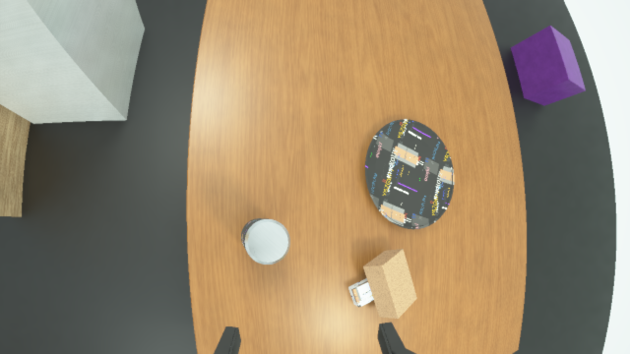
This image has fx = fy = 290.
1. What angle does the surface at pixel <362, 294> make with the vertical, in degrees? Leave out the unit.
90
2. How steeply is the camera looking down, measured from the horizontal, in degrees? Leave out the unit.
71
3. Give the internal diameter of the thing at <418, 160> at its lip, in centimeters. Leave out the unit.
23.5
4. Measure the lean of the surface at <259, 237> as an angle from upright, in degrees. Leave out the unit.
90
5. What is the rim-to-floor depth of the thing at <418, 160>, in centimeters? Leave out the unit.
1.3
